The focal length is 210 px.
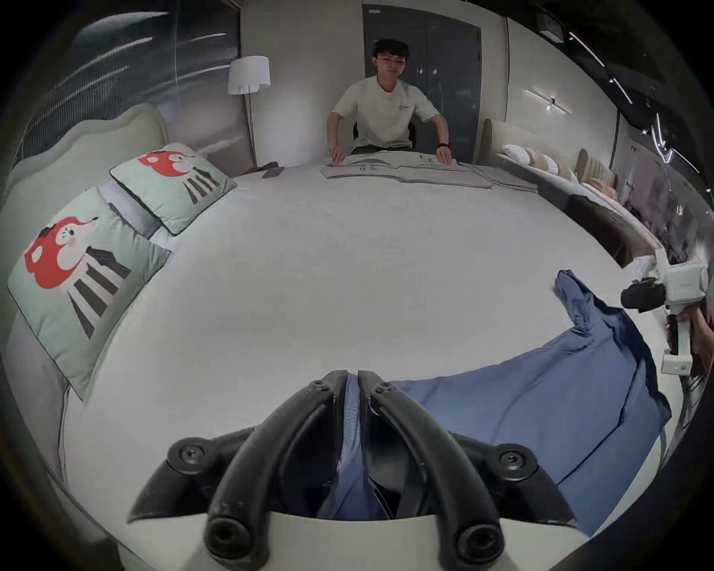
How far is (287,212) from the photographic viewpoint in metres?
0.497

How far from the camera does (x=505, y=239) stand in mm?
390

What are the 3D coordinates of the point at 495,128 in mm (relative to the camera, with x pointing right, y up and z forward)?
(1694, 1923, 1747)

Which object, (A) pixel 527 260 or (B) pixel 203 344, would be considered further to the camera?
(A) pixel 527 260

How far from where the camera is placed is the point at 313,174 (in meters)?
0.751

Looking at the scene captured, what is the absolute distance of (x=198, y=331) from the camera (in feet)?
0.805

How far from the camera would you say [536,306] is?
256mm

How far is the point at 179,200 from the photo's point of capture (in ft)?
1.601

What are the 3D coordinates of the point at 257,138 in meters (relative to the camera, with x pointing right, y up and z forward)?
(-1.113, 1.641, 1.818)

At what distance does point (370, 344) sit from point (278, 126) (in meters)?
2.532

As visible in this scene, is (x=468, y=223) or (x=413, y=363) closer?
(x=413, y=363)

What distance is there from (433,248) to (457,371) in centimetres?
23.1

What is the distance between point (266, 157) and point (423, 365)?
261.1 cm

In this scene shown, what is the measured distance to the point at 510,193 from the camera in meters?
0.656

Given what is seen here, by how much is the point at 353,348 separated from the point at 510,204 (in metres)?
0.694

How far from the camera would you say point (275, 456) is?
47 millimetres

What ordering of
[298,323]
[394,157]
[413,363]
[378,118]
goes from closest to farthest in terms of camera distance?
[413,363], [298,323], [394,157], [378,118]

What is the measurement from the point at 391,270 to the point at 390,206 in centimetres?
25.1

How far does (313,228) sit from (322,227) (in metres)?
0.018

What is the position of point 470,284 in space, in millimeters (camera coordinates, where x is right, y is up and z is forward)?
(174, 0, 295)

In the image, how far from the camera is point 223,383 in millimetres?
196

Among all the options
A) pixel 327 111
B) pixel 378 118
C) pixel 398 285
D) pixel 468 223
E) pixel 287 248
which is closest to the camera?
pixel 398 285

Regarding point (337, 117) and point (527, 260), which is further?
point (337, 117)
